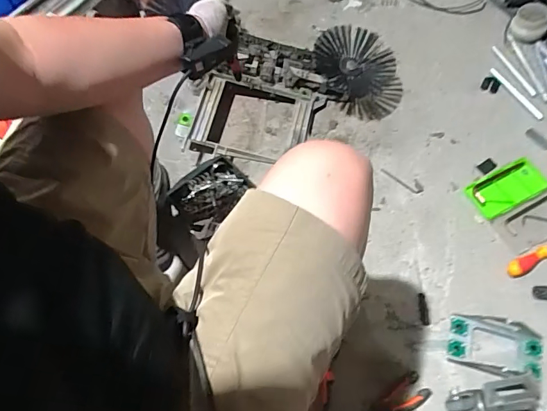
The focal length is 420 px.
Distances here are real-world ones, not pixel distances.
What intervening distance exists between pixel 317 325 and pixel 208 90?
896 mm

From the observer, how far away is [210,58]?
0.58 metres

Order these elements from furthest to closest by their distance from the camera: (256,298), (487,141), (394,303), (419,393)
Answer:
(487,141), (394,303), (419,393), (256,298)

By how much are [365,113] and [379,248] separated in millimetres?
422

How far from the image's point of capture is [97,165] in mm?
512

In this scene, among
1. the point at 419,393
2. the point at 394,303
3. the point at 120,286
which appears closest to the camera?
the point at 120,286

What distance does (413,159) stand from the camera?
3.723 ft

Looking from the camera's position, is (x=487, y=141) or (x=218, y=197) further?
(x=487, y=141)

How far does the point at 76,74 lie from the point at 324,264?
335mm

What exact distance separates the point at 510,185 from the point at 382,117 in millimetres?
382

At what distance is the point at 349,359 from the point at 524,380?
1.076ft

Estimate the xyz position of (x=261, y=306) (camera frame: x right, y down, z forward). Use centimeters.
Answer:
(-1.1, 9.5, 40.1)

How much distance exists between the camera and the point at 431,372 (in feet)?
2.84

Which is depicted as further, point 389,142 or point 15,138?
point 389,142

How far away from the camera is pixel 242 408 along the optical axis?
1.259 feet

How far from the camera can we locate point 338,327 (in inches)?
16.97

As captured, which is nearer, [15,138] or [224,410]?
[224,410]

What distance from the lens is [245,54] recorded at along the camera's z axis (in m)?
1.19

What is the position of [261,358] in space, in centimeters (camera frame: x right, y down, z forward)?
(-1.1, 14.1, 39.2)

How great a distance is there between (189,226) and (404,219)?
1.717 ft

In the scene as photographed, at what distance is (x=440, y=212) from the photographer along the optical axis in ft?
3.43

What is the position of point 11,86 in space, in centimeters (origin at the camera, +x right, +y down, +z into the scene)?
(-26.3, -11.9, 43.0)

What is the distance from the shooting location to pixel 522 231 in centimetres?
101.6
